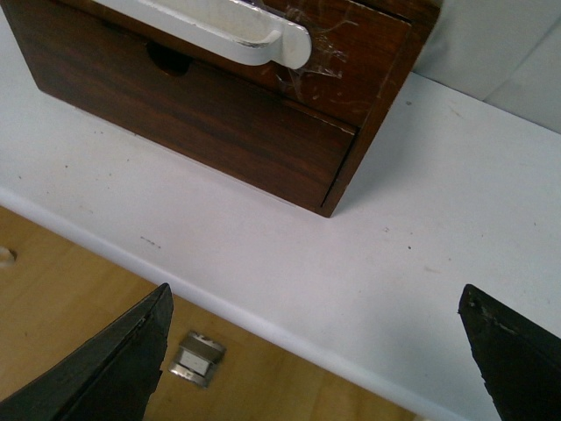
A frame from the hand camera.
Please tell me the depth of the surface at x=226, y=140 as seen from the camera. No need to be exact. The surface at x=226, y=140 lies at roughly 32 cm from the camera.
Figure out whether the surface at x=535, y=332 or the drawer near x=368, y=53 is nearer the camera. Of the drawer near x=368, y=53 and the surface at x=535, y=332, nearest the camera position is the surface at x=535, y=332.
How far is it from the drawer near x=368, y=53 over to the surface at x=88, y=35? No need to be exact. The distance separating the drawer near x=368, y=53 and the surface at x=88, y=35 is roughly 23 cm.
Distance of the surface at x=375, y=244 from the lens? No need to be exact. From the lens, the surface at x=375, y=244 is about 35 cm away.
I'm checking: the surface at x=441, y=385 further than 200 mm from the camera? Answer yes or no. yes
